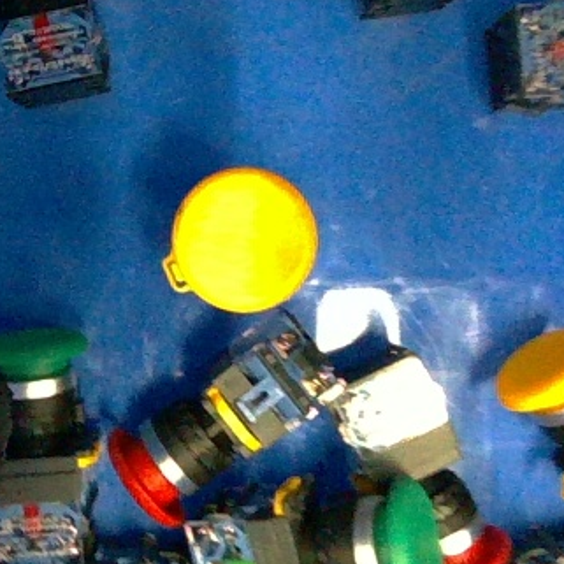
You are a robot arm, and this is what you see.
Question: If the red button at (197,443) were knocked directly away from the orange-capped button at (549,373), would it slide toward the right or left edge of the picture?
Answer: left

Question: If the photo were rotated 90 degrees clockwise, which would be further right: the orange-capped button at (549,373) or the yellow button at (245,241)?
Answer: the yellow button

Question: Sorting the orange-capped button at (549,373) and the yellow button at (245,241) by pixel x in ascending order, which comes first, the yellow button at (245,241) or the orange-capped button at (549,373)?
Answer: the yellow button

